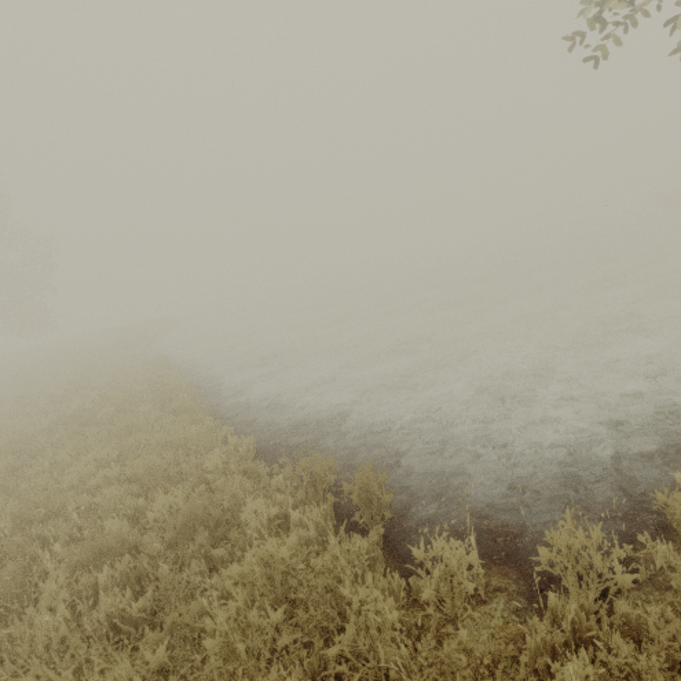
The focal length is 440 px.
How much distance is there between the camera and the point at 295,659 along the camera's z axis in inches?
125

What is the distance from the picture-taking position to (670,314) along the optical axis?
9905mm

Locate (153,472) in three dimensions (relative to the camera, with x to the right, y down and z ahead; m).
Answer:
(-2.66, 1.88, 6.52)

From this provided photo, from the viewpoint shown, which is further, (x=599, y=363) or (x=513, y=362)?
(x=513, y=362)

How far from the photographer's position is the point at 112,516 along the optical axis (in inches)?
236

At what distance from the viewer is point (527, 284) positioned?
1916cm

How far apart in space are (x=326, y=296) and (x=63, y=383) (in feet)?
62.9

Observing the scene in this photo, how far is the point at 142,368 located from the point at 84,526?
11.8 meters

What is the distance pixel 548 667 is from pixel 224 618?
84.5 inches

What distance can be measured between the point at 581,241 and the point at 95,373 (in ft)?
99.3

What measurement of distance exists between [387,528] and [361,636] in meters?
1.74

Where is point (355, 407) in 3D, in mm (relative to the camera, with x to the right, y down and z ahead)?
(311, 1291, 8556)

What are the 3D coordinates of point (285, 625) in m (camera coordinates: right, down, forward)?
(-0.42, 2.22, 3.54)

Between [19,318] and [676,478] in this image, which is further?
[19,318]

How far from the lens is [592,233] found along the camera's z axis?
32.6 metres

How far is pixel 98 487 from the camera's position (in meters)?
7.05

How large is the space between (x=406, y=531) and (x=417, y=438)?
7.15 ft

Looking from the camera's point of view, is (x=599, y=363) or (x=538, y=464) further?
(x=599, y=363)

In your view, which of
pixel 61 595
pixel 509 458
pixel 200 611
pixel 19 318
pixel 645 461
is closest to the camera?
pixel 200 611

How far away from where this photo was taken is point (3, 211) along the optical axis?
34.1m

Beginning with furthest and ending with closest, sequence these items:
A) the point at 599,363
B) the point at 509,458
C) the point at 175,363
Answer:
the point at 175,363, the point at 599,363, the point at 509,458

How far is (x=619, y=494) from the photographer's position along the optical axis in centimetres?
430

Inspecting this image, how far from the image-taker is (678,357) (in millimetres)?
7320
